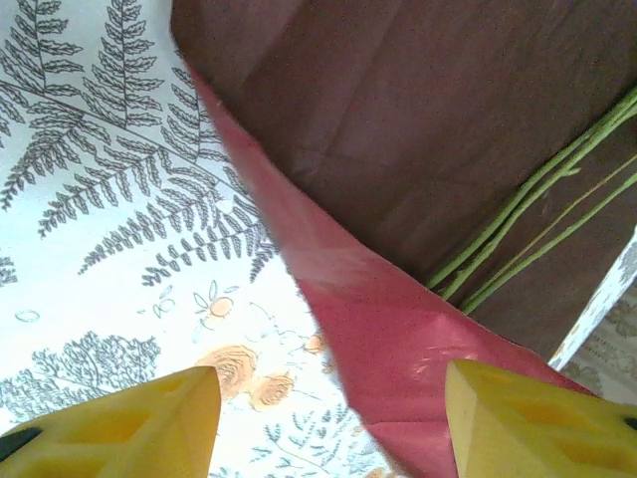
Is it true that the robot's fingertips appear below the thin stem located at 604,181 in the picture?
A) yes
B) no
A) yes
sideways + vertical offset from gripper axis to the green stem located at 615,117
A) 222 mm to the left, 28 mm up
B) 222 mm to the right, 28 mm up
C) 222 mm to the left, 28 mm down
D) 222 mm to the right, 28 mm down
B) 222 mm to the right, 28 mm up
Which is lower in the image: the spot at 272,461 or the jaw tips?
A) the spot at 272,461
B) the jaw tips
A) the spot at 272,461
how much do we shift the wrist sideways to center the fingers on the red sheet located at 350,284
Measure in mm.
12 mm to the right
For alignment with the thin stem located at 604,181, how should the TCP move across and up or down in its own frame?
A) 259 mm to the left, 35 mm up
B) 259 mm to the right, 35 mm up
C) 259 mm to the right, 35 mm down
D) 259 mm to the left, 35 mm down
C) 259 mm to the right, 35 mm down
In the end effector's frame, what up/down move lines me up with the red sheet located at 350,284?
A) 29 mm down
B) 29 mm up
A) 29 mm down
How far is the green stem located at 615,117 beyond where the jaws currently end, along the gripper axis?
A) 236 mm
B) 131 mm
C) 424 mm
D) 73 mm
A) 236 mm
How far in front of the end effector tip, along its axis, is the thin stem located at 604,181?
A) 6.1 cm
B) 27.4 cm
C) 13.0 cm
B) 27.4 cm
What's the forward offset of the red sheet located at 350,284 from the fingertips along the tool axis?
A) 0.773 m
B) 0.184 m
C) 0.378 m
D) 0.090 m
D) 0.090 m
